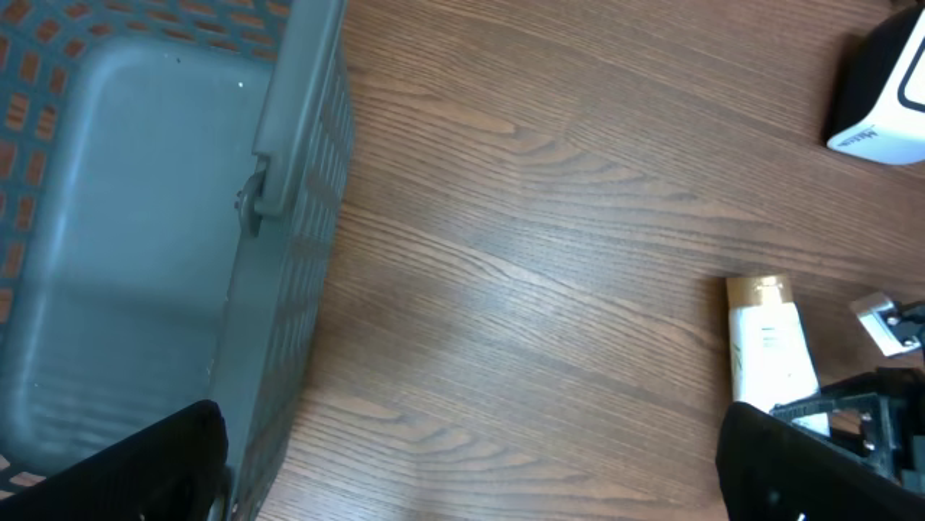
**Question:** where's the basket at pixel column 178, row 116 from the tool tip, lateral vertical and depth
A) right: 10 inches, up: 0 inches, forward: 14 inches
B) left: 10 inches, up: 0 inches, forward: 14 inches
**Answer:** B) left: 10 inches, up: 0 inches, forward: 14 inches

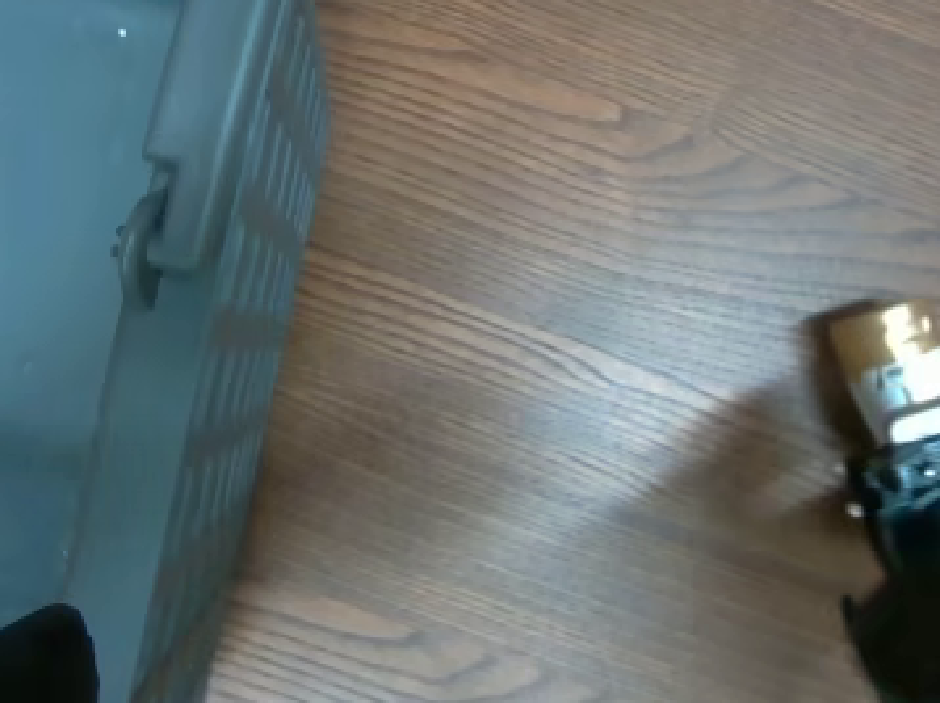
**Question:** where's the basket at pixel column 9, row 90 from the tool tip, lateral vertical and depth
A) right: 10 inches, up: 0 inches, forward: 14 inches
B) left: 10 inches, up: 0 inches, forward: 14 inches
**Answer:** B) left: 10 inches, up: 0 inches, forward: 14 inches

